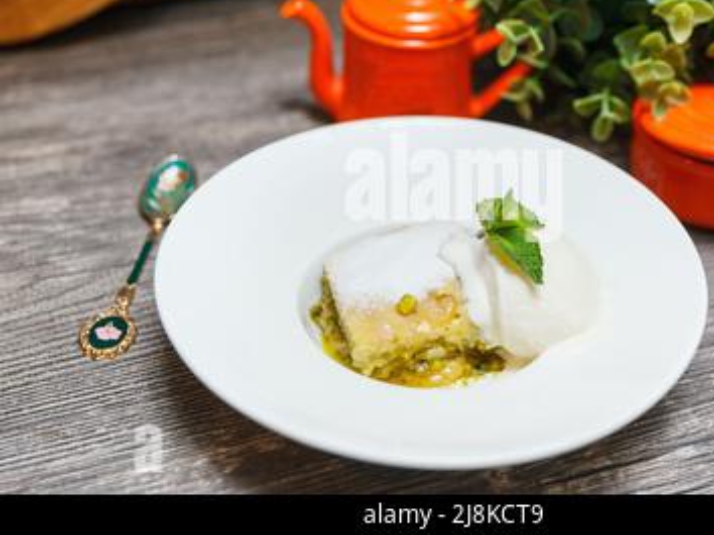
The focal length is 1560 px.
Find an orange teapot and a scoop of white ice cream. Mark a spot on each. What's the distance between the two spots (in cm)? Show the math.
Orange teapot: at (402, 49), depth ≈ 86.7 cm
Scoop of white ice cream: at (521, 297), depth ≈ 72.2 cm
Gap in the image plane ≈ 14.3 cm
Depth gap = 86.7 - 72.2 = 14.5 cm
Total distance = √(gap in the image plane² + depth gap²) = √(14.3² + 14.5²) = 20.4 cm
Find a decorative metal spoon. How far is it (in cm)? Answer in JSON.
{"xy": [158, 219], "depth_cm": 84.3}
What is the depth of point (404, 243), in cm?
75.4
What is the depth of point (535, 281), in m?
0.720
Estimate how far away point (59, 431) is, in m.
0.716
